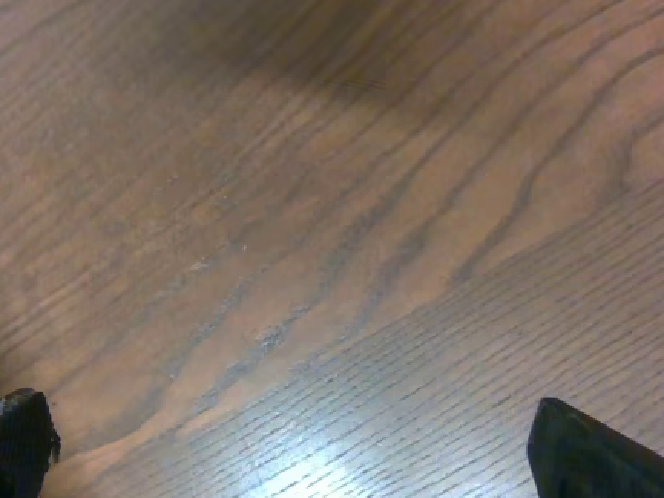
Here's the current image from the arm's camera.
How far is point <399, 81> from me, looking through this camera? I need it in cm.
It's 21.1 centimeters away.
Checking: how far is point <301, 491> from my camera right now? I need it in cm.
Point <301, 491> sits about 22.5 centimeters away.
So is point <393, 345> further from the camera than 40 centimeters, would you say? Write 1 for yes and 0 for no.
0
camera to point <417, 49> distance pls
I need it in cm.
21.0 centimeters from the camera.
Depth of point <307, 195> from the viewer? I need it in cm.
21.6 centimeters, roughly.
